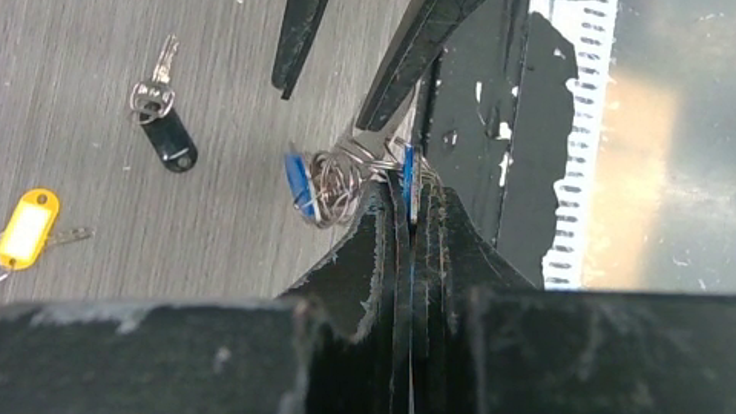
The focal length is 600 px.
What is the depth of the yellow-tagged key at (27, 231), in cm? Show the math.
Actual span: about 5.0 cm
Edge pixels: (6, 269), (50, 191)
Span in pixels = sqrt((50 - 6)^2 + (269 - 191)^2) = 90 px
Distance from the camera = focal length * actual span / span in pixels = 600 * 5.0 / 90 = 33.3 cm
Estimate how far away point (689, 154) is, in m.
0.46
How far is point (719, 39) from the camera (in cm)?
46.8
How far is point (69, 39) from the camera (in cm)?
36.8
